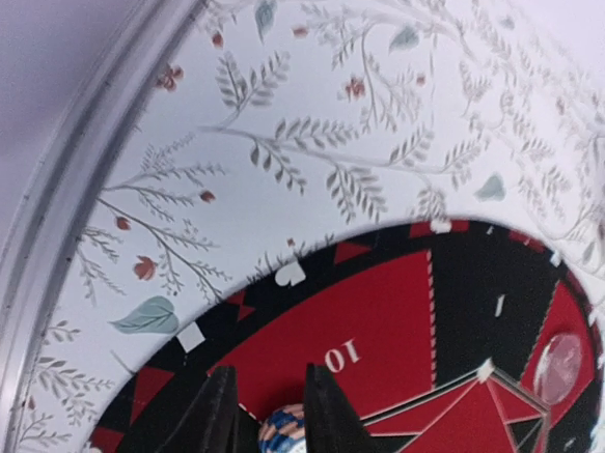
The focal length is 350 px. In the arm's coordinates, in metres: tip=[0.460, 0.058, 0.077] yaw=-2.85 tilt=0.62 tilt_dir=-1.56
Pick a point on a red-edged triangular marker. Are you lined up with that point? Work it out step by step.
Red-edged triangular marker: at (152, 379)
Spot straight below the gripper: (242, 327)
Offset right in the image ~ -0.046 m
Offset up in the image ~ -0.028 m
Image right, in the arm's axes = (cos(yaw), sin(yaw)) = (cos(-2.85), sin(-2.85)) = (-0.958, -0.287)
Image up, in the arm's axes = (-sin(yaw), cos(yaw)) = (0.287, -0.958)
Move = offset right * image right + offset up * image up = -0.046 * (-0.958, -0.287) + (-0.028) * (0.287, -0.958) = (0.036, 0.040) m
Target = tip + move = (0.460, 0.058) + (0.036, 0.040) = (0.496, 0.098) m
Distance to move = sqrt(0.036**2 + 0.040**2) = 0.054 m
Lined up (within 0.02 m)? 0.054 >= 0.02, so no
